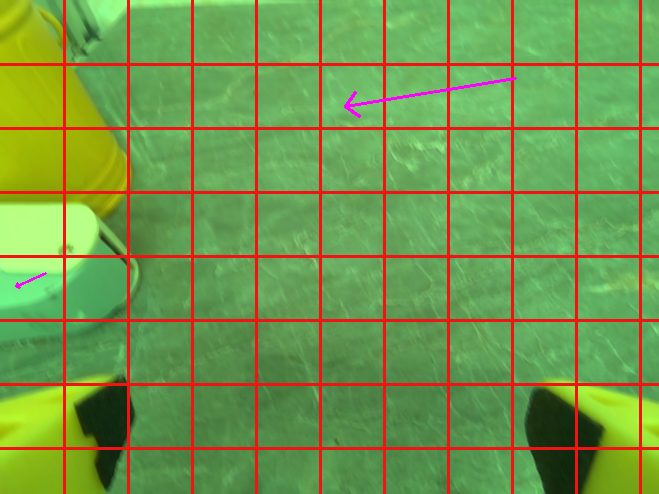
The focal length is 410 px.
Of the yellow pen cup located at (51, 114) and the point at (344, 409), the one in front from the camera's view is the point at (344, 409).
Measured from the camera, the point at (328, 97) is 288mm away.
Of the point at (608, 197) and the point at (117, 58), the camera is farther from the point at (117, 58).
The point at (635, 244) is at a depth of 195mm.
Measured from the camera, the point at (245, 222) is 221mm away.
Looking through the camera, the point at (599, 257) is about 192mm away.
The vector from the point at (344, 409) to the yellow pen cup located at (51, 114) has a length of 189mm.
